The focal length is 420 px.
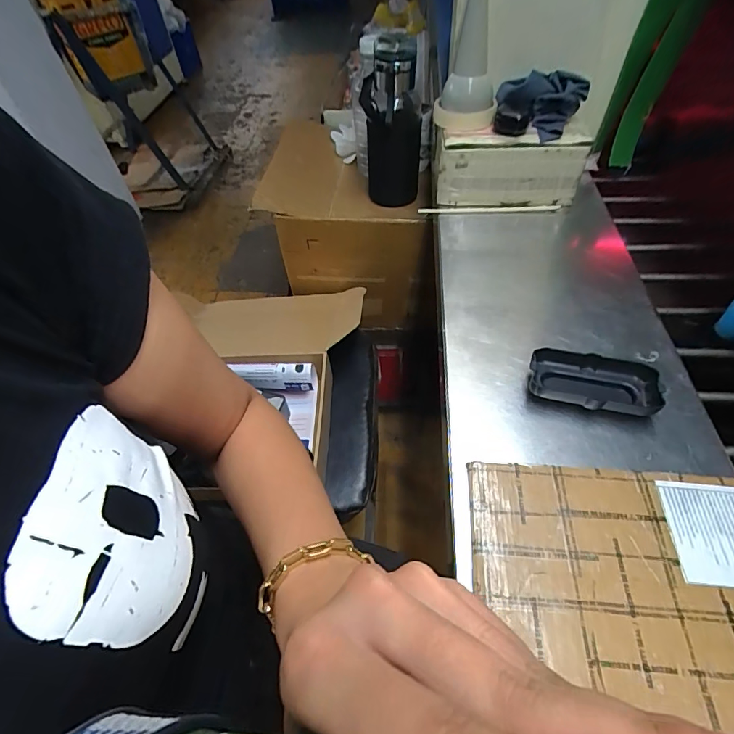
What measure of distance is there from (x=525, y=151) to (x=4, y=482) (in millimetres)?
625

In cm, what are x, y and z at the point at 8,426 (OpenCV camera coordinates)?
(-12.4, 2.1, 14.5)

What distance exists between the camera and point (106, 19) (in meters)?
1.828

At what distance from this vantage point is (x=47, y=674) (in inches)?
5.84

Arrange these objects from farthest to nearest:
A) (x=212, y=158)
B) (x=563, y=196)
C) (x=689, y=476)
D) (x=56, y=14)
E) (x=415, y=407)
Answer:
(x=212, y=158) → (x=56, y=14) → (x=415, y=407) → (x=563, y=196) → (x=689, y=476)

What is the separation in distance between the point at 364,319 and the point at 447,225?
367mm

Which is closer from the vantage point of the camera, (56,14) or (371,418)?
(371,418)

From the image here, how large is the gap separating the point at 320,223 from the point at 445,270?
0.810ft

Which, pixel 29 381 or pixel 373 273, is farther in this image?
pixel 373 273

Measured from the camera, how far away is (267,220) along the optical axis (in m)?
2.054

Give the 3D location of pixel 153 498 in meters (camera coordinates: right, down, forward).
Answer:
(-0.099, 0.061, 0.195)

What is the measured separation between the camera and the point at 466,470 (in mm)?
362

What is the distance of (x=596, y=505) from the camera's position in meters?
0.333

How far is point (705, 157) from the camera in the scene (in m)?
0.697

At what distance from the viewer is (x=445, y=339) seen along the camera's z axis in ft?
1.534

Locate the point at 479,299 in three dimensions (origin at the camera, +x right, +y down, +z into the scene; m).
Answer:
(0.130, -0.078, 0.484)

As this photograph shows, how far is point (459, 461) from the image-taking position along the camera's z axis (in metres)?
0.366

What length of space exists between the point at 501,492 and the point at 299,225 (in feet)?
2.050

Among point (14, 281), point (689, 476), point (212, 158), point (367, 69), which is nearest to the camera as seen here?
point (14, 281)

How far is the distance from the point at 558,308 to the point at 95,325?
1.469 feet

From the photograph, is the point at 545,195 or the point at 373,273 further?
the point at 373,273

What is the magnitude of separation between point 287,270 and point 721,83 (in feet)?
3.238

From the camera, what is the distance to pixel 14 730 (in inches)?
5.54
